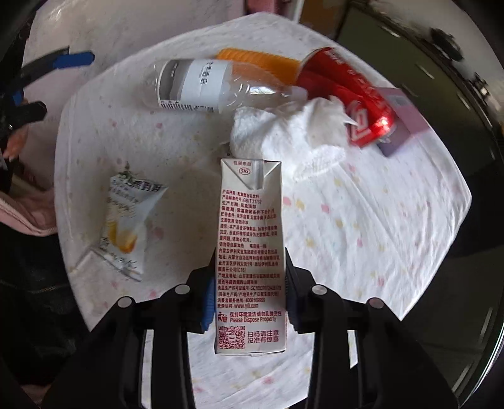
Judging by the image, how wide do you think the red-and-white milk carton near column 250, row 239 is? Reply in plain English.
The real width of the red-and-white milk carton near column 250, row 239 is roughly 1.3 inches.
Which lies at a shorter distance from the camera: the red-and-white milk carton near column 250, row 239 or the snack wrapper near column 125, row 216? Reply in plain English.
Of the red-and-white milk carton near column 250, row 239 and the snack wrapper near column 125, row 216, the lower depth value goes to the red-and-white milk carton.
